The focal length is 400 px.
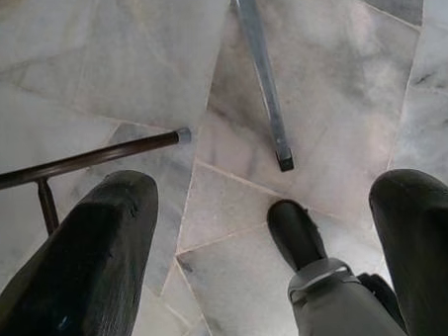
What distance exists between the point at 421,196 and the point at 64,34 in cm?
72.5

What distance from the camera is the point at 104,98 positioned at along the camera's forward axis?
693 millimetres

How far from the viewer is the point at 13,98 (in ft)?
2.33

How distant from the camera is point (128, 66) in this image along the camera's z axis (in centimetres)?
68.4

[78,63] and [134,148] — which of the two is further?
[78,63]

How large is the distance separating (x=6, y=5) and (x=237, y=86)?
42.3cm

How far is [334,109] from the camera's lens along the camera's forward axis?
0.65 m

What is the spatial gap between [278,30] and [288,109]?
5.15 inches

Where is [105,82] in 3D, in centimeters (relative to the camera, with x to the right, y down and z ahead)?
(-19.9, -14.4, 69.1)

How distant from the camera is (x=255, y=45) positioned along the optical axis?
1.353 feet

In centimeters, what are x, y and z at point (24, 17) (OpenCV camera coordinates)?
(-33.9, -25.7, 70.0)

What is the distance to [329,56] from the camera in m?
0.65

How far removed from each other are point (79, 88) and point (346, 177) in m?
0.47

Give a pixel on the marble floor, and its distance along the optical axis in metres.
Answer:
[68, 37], 0.693 metres

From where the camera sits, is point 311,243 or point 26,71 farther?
point 26,71

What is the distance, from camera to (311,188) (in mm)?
658

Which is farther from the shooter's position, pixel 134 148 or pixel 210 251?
pixel 210 251

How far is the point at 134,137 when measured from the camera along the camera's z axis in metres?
0.69
